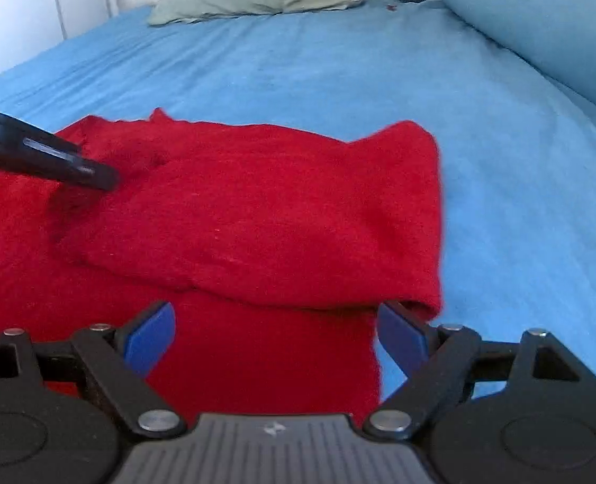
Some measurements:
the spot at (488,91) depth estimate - 15 inches
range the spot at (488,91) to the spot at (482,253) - 11 inches
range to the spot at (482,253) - 8 inches
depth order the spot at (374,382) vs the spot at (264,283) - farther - the spot at (264,283)
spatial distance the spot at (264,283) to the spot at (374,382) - 3 inches
